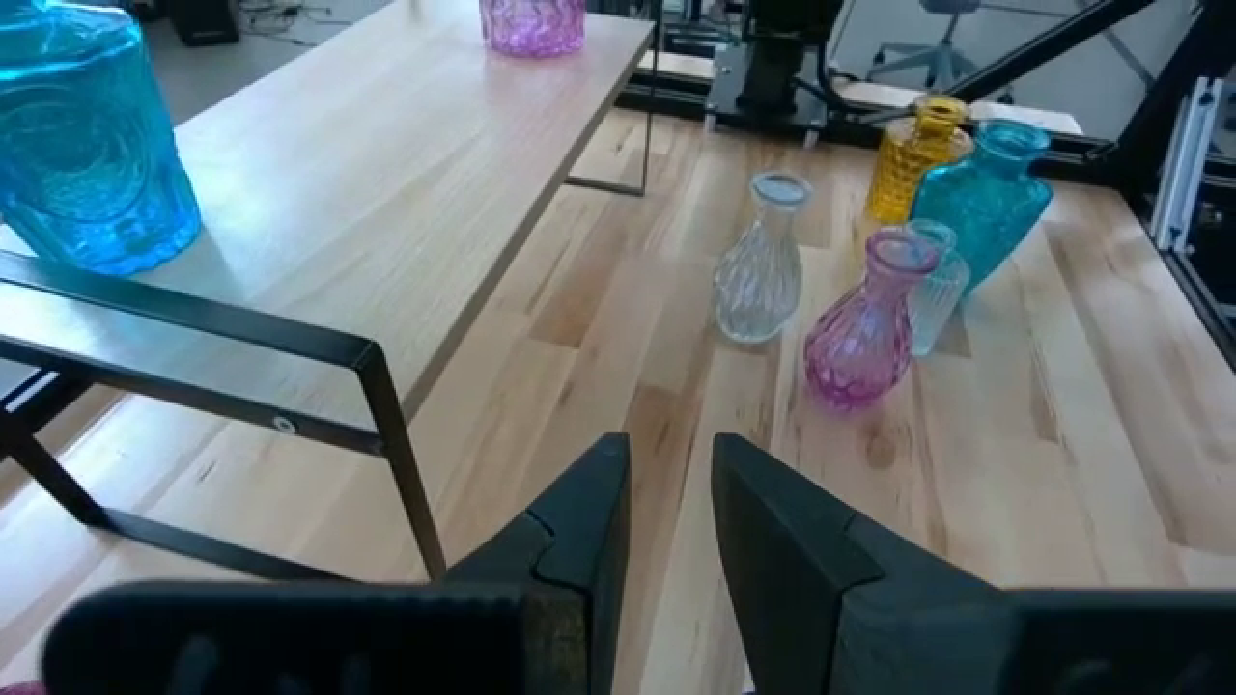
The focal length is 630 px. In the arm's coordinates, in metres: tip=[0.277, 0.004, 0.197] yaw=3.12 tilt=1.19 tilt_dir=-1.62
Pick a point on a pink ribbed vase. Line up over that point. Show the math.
Pink ribbed vase: pixel (522, 31)
Where the gripper would land: below the image
Error right in the image ≈ -0.072 m
Error up in the image ≈ 0.369 m
Image right, in the arm's axes = (cos(yaw), sin(yaw)) = (cos(3.12), sin(3.12)) = (-1.000, 0.022)
Image up, in the arm's axes = (-sin(yaw), cos(yaw)) = (-0.022, -1.000)
Move = error right × image right + error up × image up = -0.072 × (-1.000, 0.022) + 0.369 × (-0.022, -1.000) = (0.064, -0.371) m
New position = tip + move = (0.277, 0.004) + (0.064, -0.371) = (0.341, -0.367) m
Distance to move = √(0.064² + (-0.371)²) = 0.376 m
Lined up before moving (within 0.02 m)? 0.376 ≥ 0.02, so no
